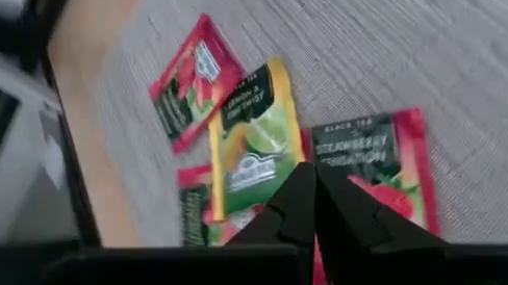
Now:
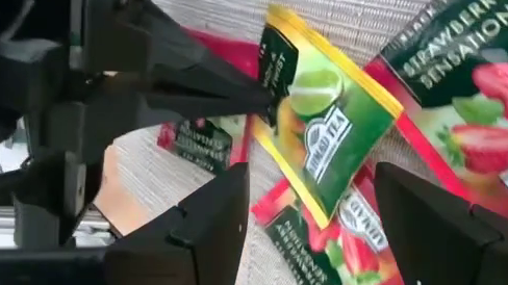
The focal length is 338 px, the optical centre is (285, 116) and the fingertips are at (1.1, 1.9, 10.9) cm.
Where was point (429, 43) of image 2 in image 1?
[337, 142]
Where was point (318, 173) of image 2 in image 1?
[235, 185]
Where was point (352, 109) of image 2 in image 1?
[281, 166]
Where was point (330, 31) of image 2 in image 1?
[296, 95]
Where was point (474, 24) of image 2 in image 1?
[364, 149]
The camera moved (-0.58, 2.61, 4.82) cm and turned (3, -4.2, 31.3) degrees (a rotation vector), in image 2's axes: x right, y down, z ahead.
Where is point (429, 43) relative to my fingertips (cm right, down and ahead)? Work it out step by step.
In image 1: (337, 142)
Lens distortion: small
With the camera's turn undone = (337, 142) rotated by (-3, 4.2, -31.3) degrees = (373, 121)
Disparity in y = 121 - 43 = 78 px
Pixels from centre = 121 - 116 = 5 px
Depth = (focal length * move down - pixels from centre * move ahead) / disparity = (338 * 2.61 - 5 * 4.82) / 78 = (882.18 - 24.1) / 78 = 858.08 / 78 = 11.0 cm
Right of the camera = (x - centre x) * depth / focal length = (429 - 285) * 11.0 / 338 = 4.7 cm
Down from the camera = (y - centre y) * depth / focal length = (43 - 116) * 11.0 / 338 = -2.4 cm
Offset = (right, down, depth) - fingertips = (4.7, -2.4, 11.0) - (1.1, 1.9, 10.9) = (3.6, -4.3, 0.1) cm
If I closed now, would that point be between the fingertips? no
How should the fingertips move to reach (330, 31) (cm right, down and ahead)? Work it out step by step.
In image 1: (296, 95)
Lens distortion: small
With the camera's turn undone = (296, 95) rotated by (-3, 4.2, -31.3) degrees = (312, 103)
Disparity in y = 103 - 31 = 72 px
Pixels from centre = 103 - 116 = -13 px
Depth = (focal length * move down - pixels from centre * move ahead) / disparity = (338 * 2.61 - (-13) * 4.82) / 72 = (882.18 - (-62.66)) / 72 = 944.84 / 72 = 13.1 cm
Right of the camera = (x - centre x) * depth / focal length = (330 - 285) * 13.1 / 338 = 1.7 cm
Down from the camera = (y - centre y) * depth / focal length = (31 - 116) * 13.1 / 338 = -3.3 cm
Offset = (right, down, depth) - fingertips = (1.7, -3.3, 13.1) - (1.1, 1.9, 10.9) = (0.6, -5.2, 2.2) cm
If I closed now, would that point be between the fingertips? no
